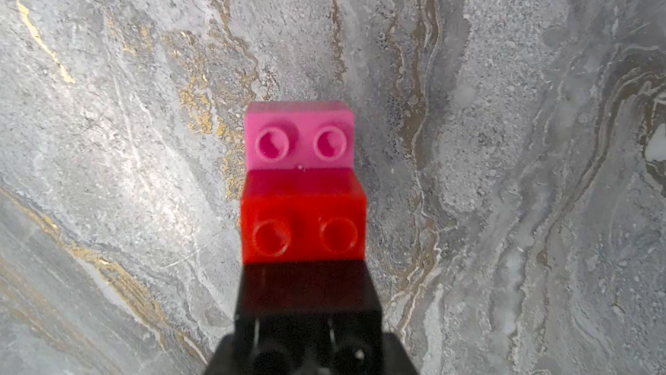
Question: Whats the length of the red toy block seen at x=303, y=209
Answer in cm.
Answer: About 3.0 cm.

